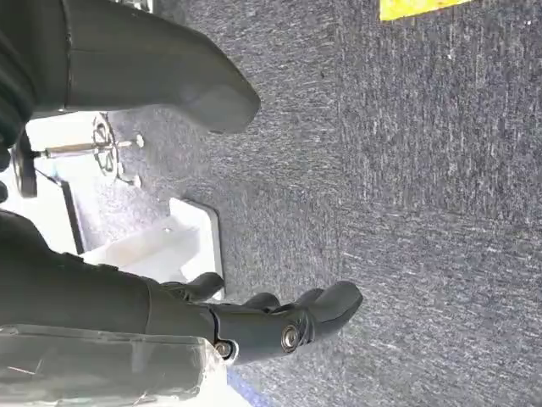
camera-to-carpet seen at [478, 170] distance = 0.5 meters.
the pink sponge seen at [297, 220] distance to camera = Can't see any pink sponge.
